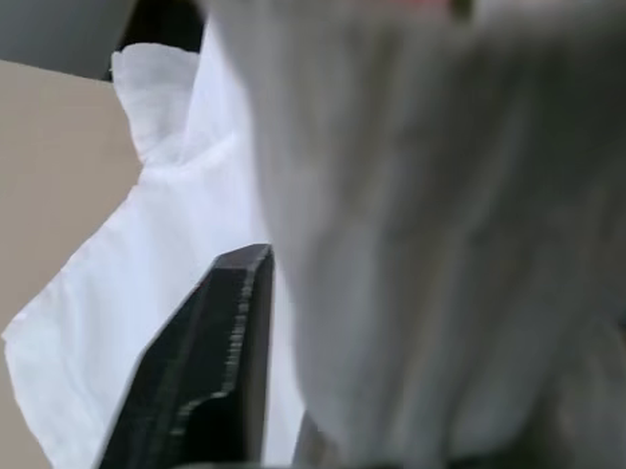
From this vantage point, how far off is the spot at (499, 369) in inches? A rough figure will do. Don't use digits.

three inches

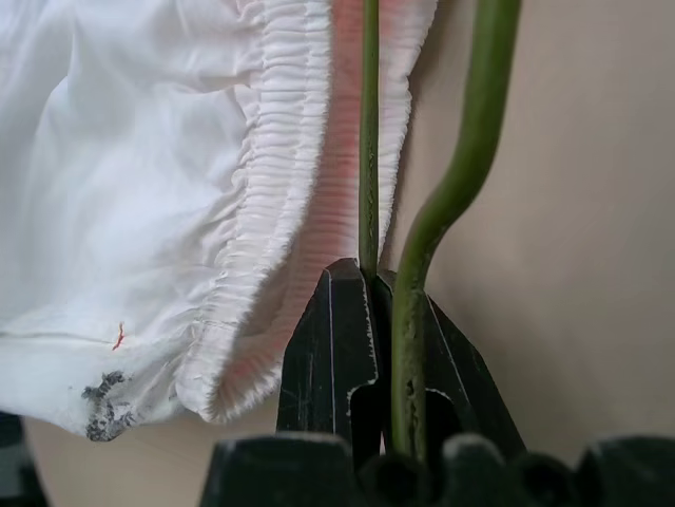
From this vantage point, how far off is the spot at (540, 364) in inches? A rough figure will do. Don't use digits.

four inches

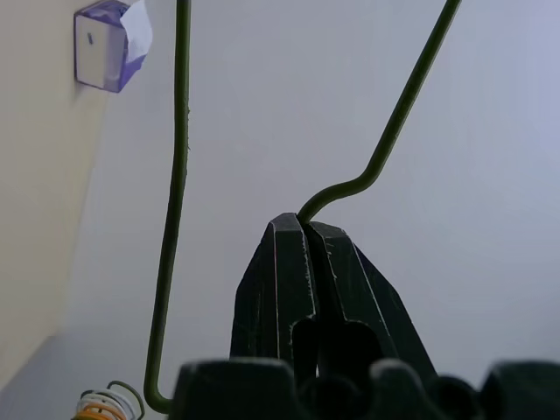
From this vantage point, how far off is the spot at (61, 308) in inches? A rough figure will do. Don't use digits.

twenty-five inches

